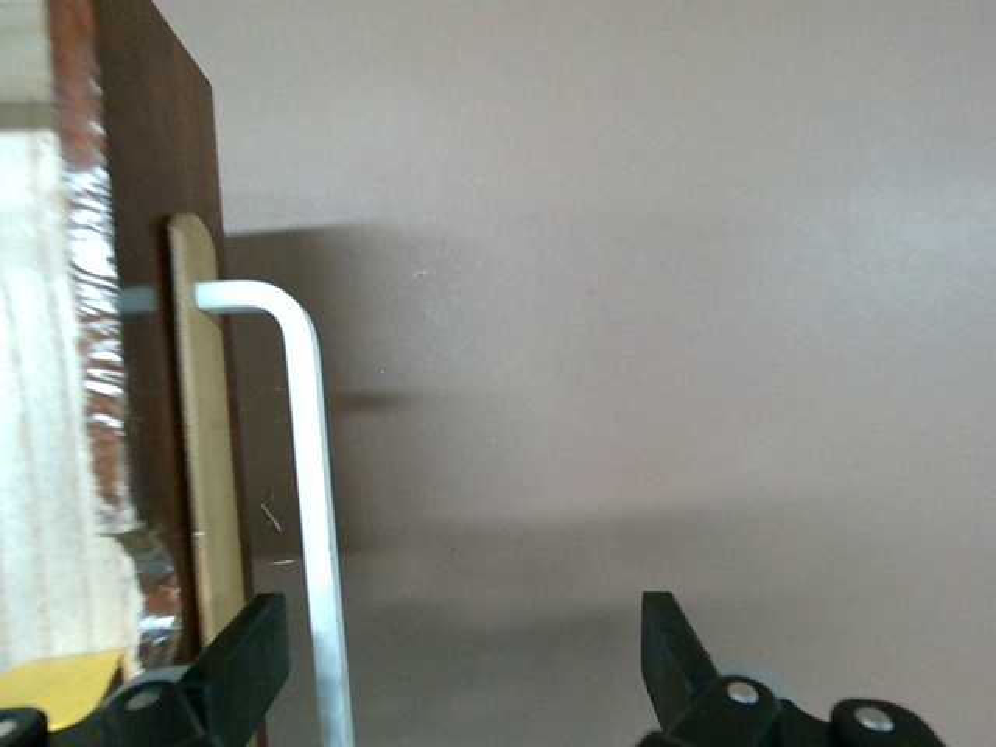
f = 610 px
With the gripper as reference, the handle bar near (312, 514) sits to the left.
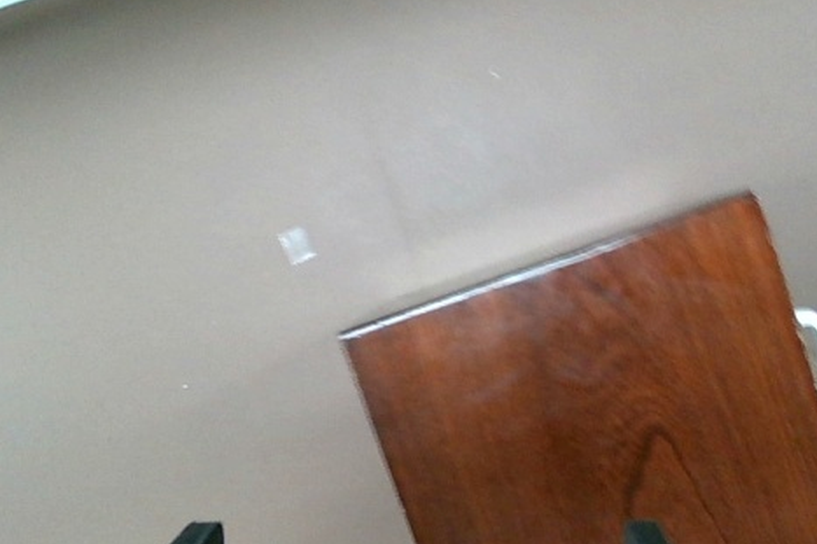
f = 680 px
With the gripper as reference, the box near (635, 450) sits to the right.
